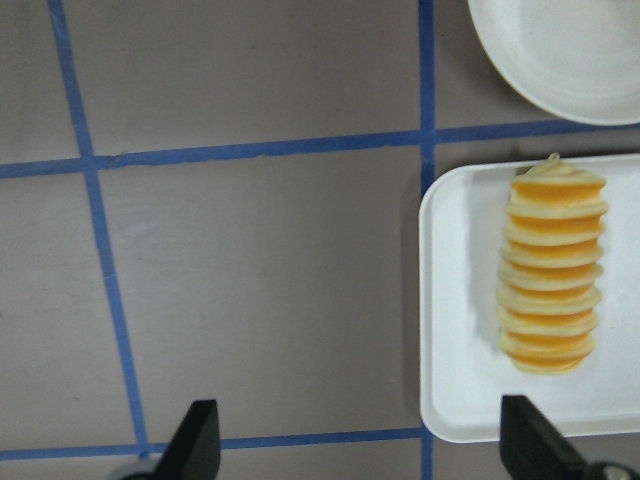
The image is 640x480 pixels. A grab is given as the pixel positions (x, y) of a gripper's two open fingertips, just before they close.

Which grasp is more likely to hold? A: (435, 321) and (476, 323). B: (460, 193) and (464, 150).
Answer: B

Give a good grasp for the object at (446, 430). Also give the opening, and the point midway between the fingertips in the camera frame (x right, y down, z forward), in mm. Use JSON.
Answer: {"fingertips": [[402, 305], [444, 306]], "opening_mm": 31, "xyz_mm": [76, 48, 347]}

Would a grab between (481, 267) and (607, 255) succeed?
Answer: Yes

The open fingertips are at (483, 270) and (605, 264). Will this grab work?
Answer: Yes

